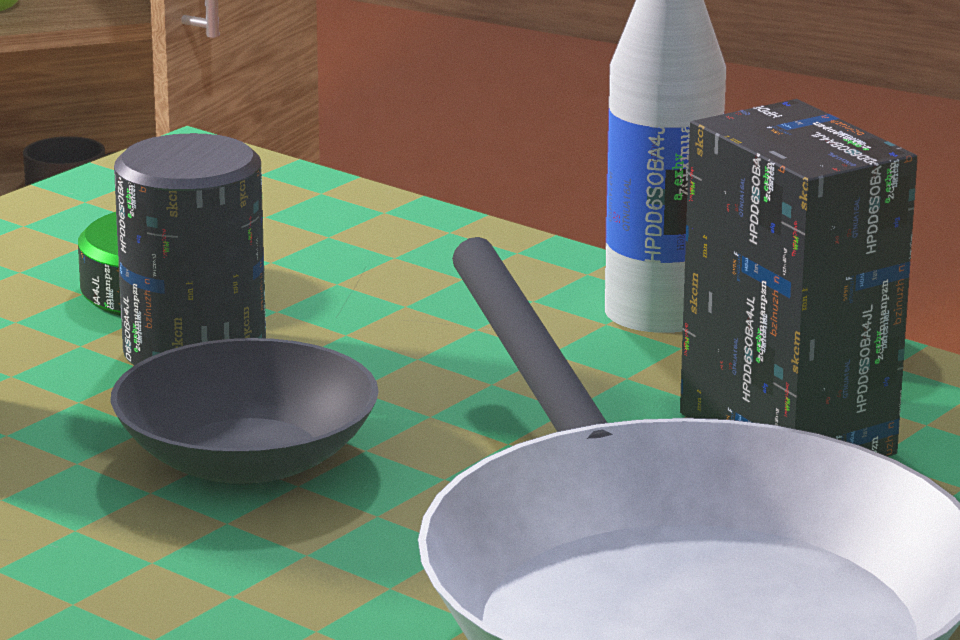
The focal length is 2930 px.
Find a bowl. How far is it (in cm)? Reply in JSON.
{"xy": [244, 407], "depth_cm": 144.6}
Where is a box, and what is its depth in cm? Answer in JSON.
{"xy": [797, 274], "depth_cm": 134.7}
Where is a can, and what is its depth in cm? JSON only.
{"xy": [189, 242], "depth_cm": 145.7}
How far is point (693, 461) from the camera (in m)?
1.34
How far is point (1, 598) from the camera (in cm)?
128.3
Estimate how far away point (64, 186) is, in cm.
174.4
